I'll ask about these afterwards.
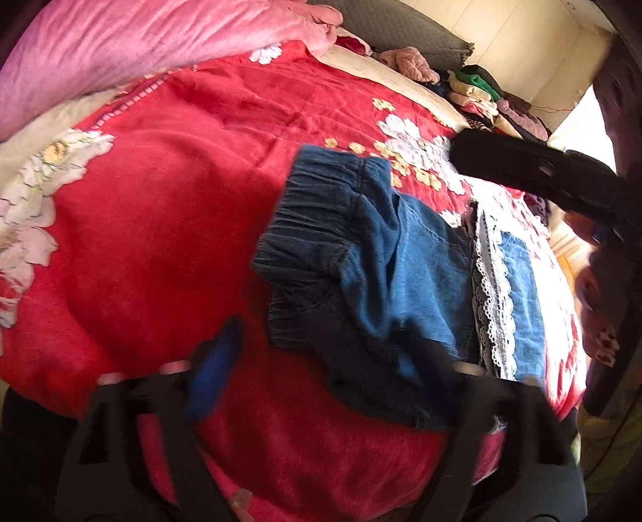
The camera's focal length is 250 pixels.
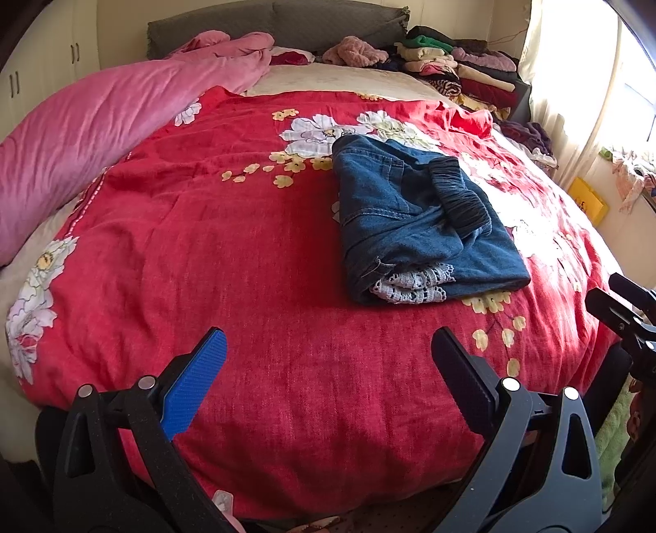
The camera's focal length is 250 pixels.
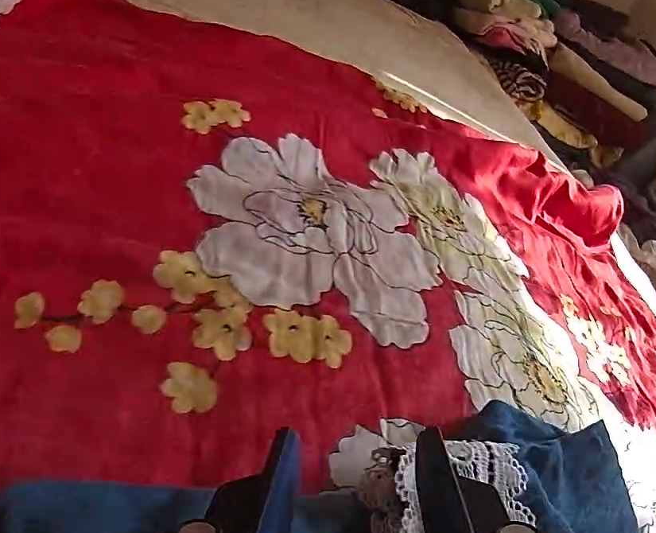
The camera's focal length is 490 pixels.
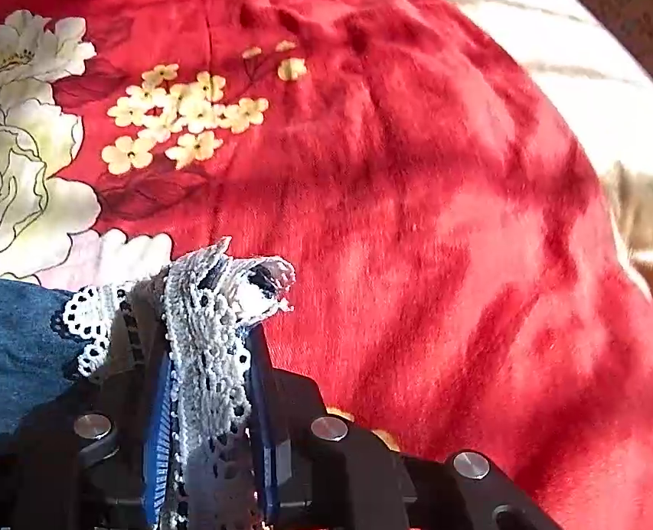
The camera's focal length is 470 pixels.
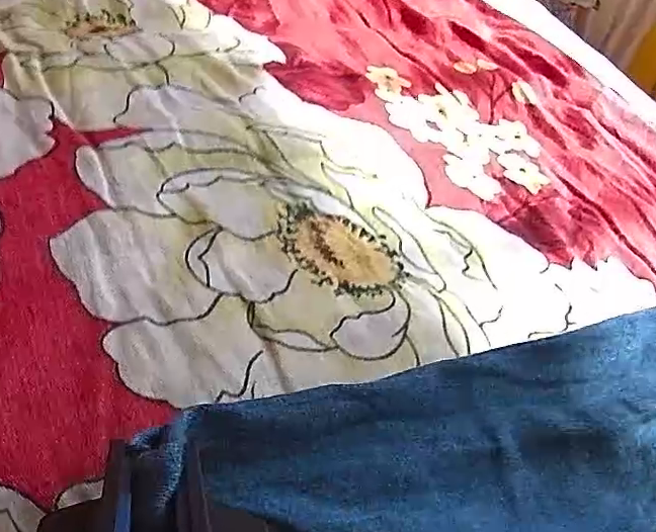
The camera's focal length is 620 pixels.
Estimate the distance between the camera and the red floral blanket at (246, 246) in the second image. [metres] 0.212 m
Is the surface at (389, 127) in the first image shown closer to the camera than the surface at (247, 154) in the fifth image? Nope
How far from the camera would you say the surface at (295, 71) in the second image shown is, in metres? 1.005 m
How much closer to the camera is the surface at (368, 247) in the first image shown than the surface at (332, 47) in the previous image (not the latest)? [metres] 0.155 m
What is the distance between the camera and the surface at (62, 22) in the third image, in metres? 0.367 m
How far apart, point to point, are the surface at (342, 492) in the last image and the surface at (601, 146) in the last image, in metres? 0.275 m
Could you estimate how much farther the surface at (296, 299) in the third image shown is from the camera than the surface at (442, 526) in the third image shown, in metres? 0.166 m
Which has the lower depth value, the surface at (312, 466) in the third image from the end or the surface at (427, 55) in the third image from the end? The surface at (312, 466) in the third image from the end
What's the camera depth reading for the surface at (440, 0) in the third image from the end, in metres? 1.615 m
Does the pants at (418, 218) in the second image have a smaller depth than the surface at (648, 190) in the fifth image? Yep
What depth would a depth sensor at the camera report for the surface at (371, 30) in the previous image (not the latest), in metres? 0.261 m
